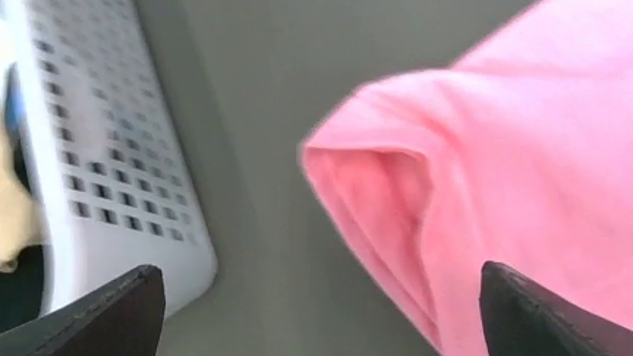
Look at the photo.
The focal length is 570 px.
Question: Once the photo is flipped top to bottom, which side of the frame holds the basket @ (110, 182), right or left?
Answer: left

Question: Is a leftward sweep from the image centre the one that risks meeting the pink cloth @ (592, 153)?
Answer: no

